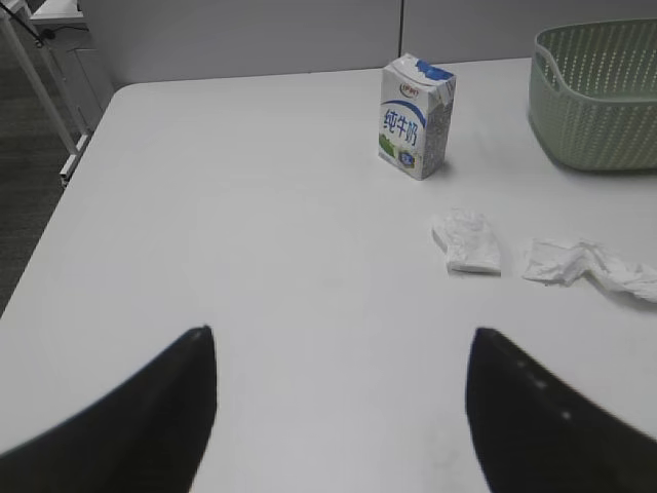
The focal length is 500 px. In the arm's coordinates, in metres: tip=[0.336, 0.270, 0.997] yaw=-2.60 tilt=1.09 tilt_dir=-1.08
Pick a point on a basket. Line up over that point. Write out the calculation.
Basket: at (596, 104)
Where the gripper would land: below the image
Gap right in the image ≈ 0.251 m
Gap up in the image ≈ 0.343 m
Image right, in the arm's axes = (cos(yaw), sin(yaw)) = (cos(-2.60), sin(-2.60)) = (-0.857, -0.516)
Image up, in the arm's axes = (-sin(yaw), cos(yaw)) = (0.516, -0.857)
Move = gap right × image right + gap up × image up = 0.251 × (-0.857, -0.516) + 0.343 × (0.516, -0.857) = (-0.038, -0.423) m
Target = tip + move = (0.336, 0.270) + (-0.038, -0.423) = (0.298, -0.153) m
Length of the move = √((-0.038)² + (-0.423)²) = 0.425 m
Lined up before moving (within 0.02 m)? 0.425 ≥ 0.02, so no
